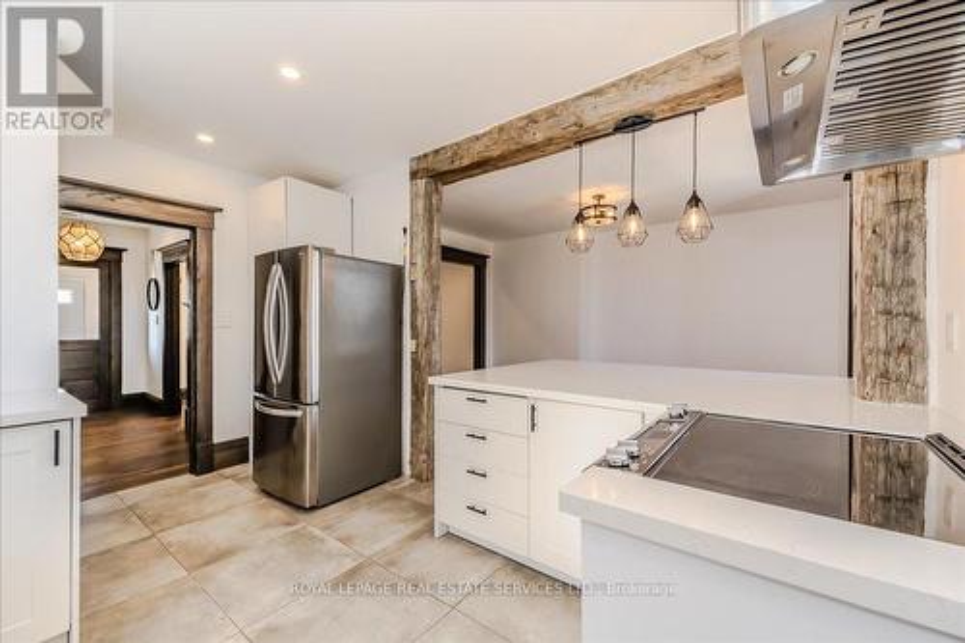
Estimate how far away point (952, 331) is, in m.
1.34
